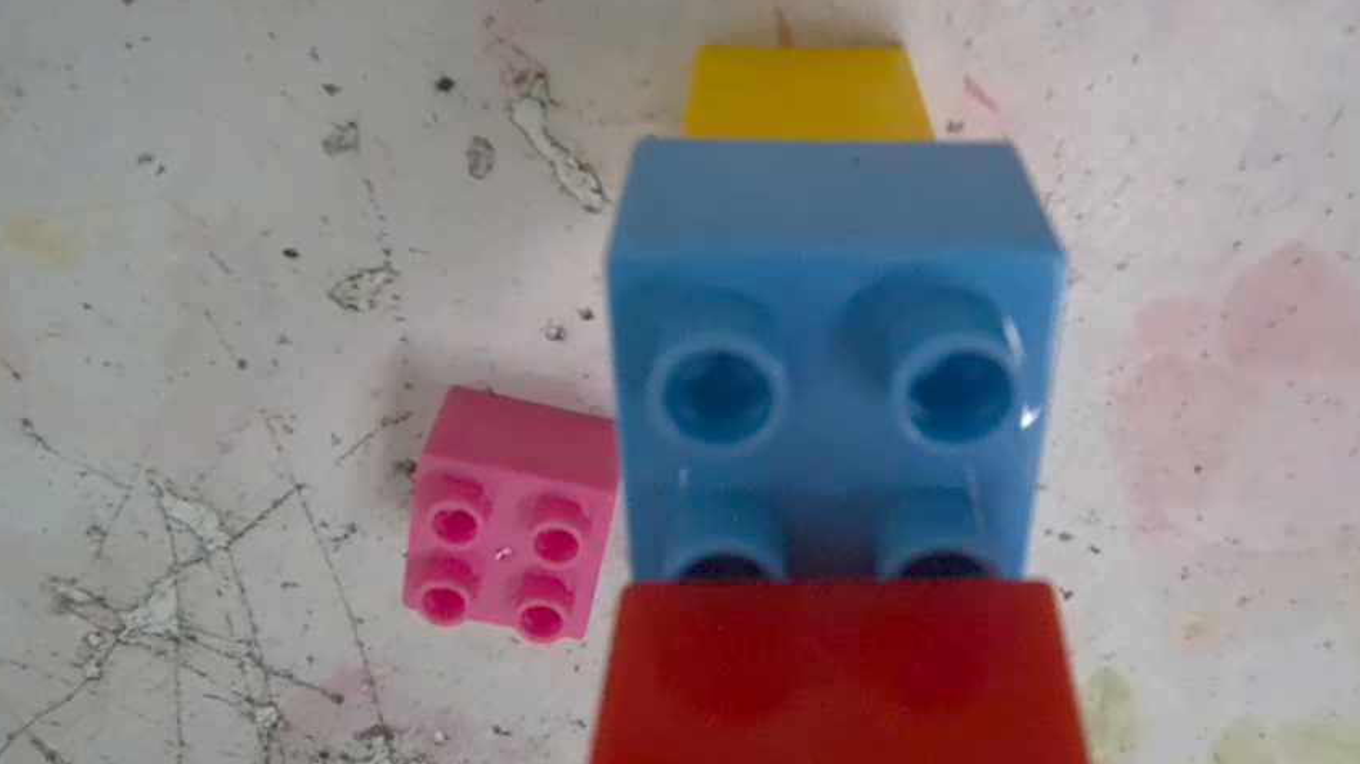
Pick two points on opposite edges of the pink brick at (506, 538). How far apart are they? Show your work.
True size ≈ 3.6 cm
Edge pixels: (491, 624), (531, 403)
Apparent size = sqrt((531 - 491)^2 + (624 - 403)^2) = 225 px
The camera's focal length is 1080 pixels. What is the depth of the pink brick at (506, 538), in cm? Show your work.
Distance from the camera = focal length * true size / apparent size = 1080 * 3.6 / 225 = 17.3 cm
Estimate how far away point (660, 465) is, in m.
0.079
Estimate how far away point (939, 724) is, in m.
0.069
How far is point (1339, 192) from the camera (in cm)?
17.9
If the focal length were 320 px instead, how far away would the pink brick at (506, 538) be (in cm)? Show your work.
Distance from the camera = focal length * true size / apparent size = 320 * 3.6 / 225 = 5.1 cm
